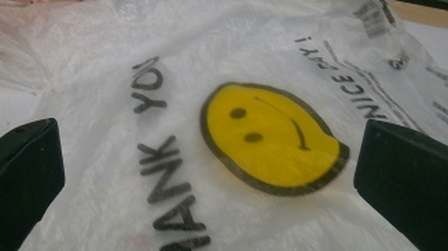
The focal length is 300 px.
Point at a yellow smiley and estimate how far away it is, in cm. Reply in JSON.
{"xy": [270, 137], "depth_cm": 20.7}
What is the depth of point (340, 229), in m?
0.166
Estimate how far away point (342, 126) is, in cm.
21.8
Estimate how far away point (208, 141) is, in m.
0.213
